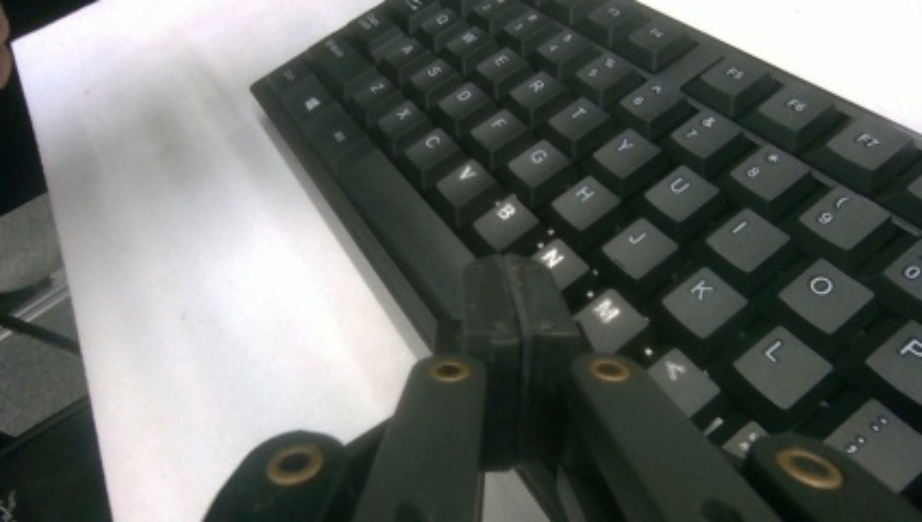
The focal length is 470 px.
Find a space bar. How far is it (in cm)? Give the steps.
Position in the image: (431, 255)
Endpoints: (387, 251), (436, 215)
Size in pixels = √((436 − 387)² + (251 − 215)²) = 61 px
True size ≈ 1.7 cm
Depth = focal length × true size / size in pixels = 470 × 1.7 / 61 = 13.1 cm
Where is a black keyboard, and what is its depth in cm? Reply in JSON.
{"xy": [562, 133], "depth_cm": 13.7}
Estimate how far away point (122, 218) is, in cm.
18.8
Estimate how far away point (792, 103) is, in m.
0.12
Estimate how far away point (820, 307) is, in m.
0.10
